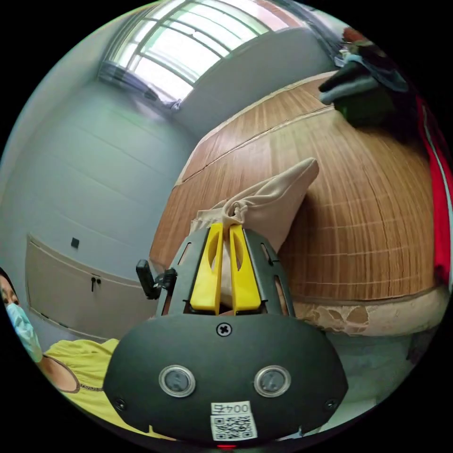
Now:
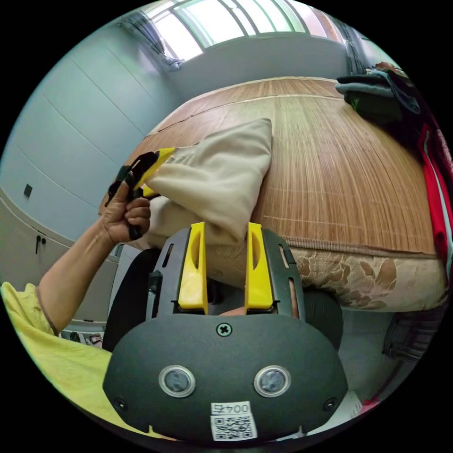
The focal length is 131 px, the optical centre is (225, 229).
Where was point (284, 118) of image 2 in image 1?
[280, 163]
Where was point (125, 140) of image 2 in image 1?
[156, 187]
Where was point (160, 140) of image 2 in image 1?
[186, 192]
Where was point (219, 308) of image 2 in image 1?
hidden
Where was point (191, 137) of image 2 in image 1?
[210, 194]
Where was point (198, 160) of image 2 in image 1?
hidden
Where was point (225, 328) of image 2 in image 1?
on the gripper
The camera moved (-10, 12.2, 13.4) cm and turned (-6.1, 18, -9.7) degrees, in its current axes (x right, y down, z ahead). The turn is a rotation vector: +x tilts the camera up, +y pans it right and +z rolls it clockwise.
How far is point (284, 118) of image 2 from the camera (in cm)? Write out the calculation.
In image 1: (280, 163)
Lens distortion: too large to triangulate
Estimated depth ≈ 35.2 cm
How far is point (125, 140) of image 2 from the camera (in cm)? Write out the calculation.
In image 1: (156, 187)
Lens distortion: too large to triangulate
Estimated depth ≈ 108.6 cm
